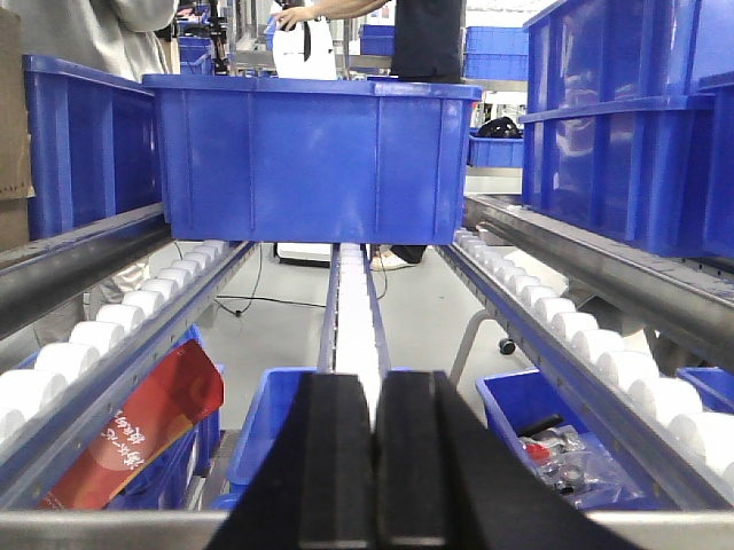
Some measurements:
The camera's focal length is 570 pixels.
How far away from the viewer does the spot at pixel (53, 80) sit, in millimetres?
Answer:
~523 mm
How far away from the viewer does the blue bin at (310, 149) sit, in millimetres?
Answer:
~603 mm
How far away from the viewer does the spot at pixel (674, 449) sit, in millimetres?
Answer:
~254 mm
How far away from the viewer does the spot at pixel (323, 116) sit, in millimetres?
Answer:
~598 mm
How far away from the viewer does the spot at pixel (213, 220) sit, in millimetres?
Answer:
~625 mm
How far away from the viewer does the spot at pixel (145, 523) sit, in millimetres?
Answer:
~173 mm
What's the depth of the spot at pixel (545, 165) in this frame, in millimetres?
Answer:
~853 mm
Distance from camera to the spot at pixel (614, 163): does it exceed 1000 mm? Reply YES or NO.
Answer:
NO
